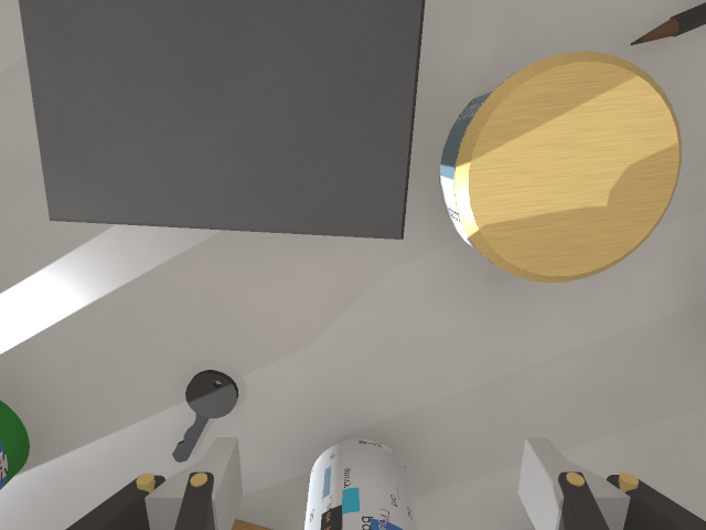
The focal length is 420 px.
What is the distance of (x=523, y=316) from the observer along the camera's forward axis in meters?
0.206

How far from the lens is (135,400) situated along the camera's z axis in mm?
217

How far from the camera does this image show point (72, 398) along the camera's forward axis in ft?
0.710

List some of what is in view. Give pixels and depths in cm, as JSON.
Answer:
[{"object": "key", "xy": [205, 406], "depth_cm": 21.5}, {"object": "box", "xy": [226, 112], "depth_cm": 9.1}, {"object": "can", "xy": [562, 166], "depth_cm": 15.3}]

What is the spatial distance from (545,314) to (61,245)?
0.765ft

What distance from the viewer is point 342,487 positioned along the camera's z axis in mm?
190

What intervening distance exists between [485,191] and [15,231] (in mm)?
208

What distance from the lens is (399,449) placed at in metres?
0.227

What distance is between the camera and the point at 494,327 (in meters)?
0.208

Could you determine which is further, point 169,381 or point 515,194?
point 169,381

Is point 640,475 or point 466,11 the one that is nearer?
point 466,11

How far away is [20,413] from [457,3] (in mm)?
287

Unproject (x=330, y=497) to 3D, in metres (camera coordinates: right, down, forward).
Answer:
(-0.010, 0.104, 0.188)

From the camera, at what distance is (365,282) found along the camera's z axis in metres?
0.201

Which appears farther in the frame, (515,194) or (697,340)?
(697,340)

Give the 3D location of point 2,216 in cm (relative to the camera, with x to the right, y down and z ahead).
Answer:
(-15.9, -2.2, 19.1)

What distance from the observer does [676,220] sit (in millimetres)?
194

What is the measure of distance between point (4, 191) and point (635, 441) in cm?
33.7
